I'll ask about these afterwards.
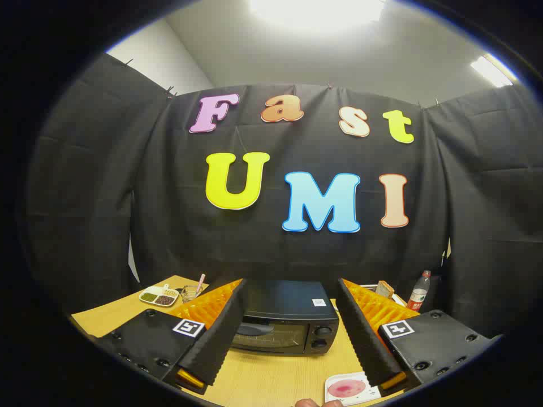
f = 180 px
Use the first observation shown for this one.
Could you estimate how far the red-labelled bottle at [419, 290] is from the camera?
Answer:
44.4 cm.
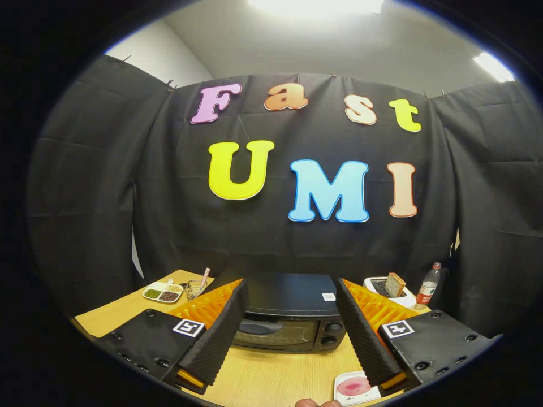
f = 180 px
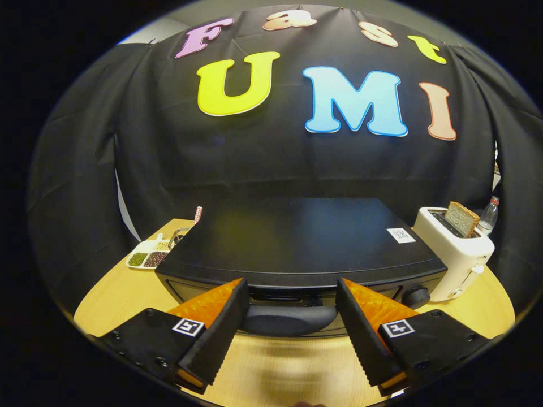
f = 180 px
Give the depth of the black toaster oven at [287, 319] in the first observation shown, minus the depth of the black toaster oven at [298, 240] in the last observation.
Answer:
10.0 cm.
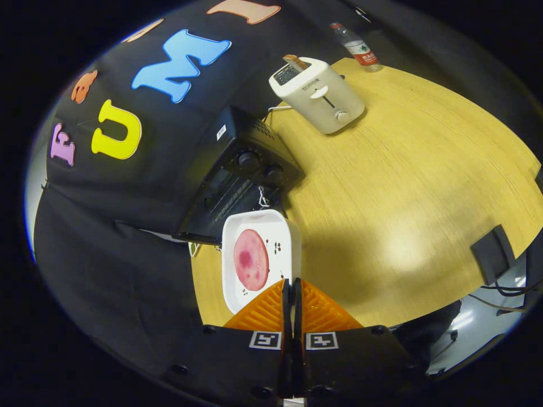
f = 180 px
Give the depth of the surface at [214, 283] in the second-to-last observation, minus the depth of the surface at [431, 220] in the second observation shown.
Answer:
-48.7 cm.
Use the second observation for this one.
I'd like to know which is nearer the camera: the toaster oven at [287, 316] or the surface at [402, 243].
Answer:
The toaster oven at [287, 316].
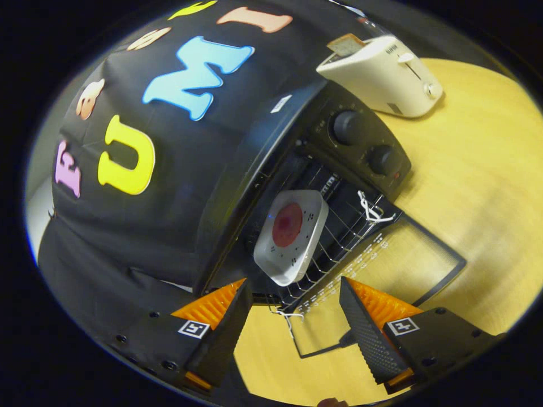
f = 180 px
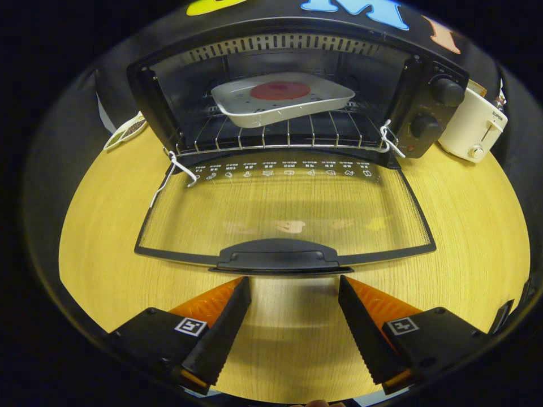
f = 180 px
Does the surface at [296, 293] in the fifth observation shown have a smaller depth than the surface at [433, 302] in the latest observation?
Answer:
No.
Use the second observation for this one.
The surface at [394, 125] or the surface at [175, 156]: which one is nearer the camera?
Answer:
The surface at [394, 125].
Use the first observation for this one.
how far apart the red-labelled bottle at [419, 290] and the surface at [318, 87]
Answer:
125.2 cm.
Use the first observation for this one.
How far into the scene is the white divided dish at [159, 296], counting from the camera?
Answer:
51.9 cm.
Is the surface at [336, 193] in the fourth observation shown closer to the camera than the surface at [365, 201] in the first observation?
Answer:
Yes.
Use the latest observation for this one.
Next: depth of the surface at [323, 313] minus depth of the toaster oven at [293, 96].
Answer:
-7.2 cm.
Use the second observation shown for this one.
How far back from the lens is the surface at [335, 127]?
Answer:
71.8 cm.
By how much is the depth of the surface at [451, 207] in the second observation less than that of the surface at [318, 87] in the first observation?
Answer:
19.8 cm.
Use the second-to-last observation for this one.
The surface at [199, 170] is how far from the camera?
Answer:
57.2 cm.
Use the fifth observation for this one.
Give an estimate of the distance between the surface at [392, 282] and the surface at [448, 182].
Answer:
16.0 cm.
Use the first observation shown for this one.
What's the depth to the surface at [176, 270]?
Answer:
80.1 cm.
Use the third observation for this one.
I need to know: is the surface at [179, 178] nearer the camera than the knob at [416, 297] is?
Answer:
No.
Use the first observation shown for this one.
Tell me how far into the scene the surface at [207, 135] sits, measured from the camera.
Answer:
84.3 cm.
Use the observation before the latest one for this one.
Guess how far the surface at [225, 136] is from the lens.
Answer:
54.0 cm.
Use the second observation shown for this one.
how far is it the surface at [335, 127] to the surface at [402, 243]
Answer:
69.6 cm.
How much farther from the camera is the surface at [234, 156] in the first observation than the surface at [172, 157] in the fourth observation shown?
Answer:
11.3 cm.
